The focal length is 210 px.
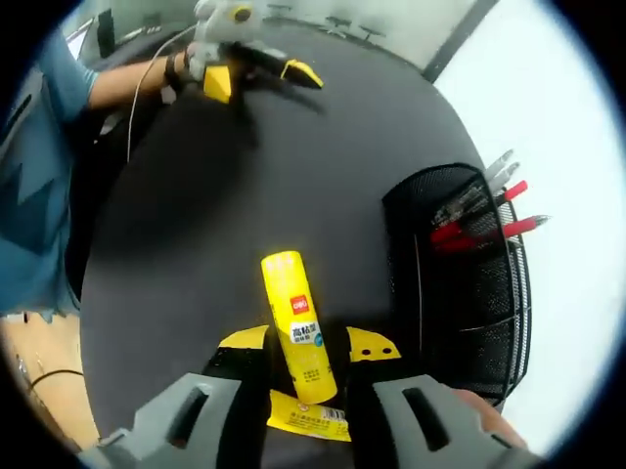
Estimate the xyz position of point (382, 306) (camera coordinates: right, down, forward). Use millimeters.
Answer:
(65, 66, 172)

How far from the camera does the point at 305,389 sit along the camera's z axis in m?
0.109

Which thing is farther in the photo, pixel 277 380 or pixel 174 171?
pixel 174 171

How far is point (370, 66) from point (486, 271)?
53.7 centimetres

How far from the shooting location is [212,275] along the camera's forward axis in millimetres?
142

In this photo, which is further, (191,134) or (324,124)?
(324,124)

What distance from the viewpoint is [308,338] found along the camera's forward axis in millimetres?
121

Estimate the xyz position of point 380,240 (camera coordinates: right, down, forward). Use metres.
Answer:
(0.067, 0.007, 0.195)

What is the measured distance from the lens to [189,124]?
18.3 cm

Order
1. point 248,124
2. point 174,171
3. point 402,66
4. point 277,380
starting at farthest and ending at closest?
point 402,66 > point 248,124 > point 174,171 > point 277,380

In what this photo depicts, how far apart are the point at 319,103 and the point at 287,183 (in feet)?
0.520

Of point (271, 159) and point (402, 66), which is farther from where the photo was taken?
point (402, 66)

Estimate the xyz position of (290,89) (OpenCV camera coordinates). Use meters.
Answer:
(-0.031, -0.214, 0.251)

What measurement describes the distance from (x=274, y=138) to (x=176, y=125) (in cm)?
12.1

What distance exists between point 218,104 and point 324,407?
1.099ft

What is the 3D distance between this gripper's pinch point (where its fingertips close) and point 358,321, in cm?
4.8

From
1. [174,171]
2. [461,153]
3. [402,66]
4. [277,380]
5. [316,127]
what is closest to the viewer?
[277,380]

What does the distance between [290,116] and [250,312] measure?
0.221m

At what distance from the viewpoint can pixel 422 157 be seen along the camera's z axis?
27.9cm

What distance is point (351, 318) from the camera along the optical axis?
160mm

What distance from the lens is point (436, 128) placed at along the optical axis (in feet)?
1.162

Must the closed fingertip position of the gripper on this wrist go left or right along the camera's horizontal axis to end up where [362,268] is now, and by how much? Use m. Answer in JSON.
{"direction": "right", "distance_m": 0.034}

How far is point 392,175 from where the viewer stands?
23.8cm

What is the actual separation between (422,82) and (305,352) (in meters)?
0.811

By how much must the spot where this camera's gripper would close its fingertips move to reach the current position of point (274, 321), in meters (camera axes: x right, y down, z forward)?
(-0.039, 0.010, 0.016)

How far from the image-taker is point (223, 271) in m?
0.146

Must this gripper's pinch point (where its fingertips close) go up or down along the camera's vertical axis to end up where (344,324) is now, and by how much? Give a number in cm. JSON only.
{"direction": "down", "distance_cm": 1.9}
